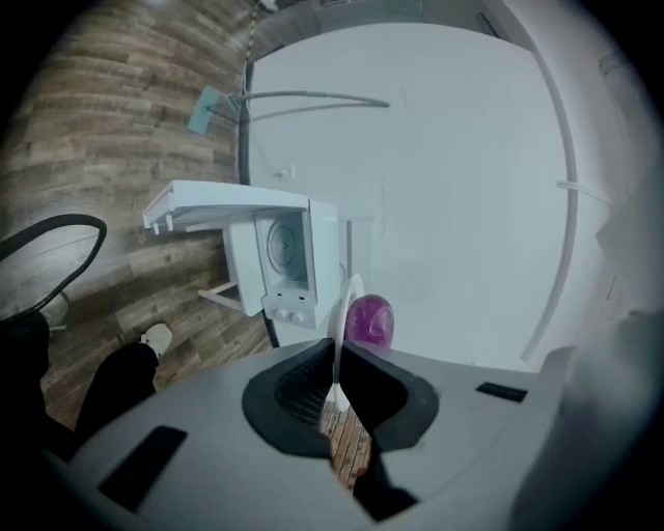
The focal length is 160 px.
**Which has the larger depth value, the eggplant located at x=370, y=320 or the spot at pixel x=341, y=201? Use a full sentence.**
Between the eggplant located at x=370, y=320 and the spot at pixel x=341, y=201, the greater distance from the camera belongs to the spot at pixel x=341, y=201.

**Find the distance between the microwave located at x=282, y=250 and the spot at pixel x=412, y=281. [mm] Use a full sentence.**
Between the microwave located at x=282, y=250 and the spot at pixel x=412, y=281, the distance is 652mm.

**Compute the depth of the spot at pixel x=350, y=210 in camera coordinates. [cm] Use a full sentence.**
The distance from the camera to the spot at pixel x=350, y=210 is 74.6cm.

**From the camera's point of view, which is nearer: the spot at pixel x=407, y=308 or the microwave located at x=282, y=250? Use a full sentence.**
For the spot at pixel x=407, y=308 versus the microwave located at x=282, y=250, closer to the camera is the microwave located at x=282, y=250.

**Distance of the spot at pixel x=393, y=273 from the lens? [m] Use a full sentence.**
The camera is separated from the spot at pixel x=393, y=273 by 0.773m.

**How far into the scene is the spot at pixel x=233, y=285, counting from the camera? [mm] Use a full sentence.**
The depth of the spot at pixel x=233, y=285 is 822mm.

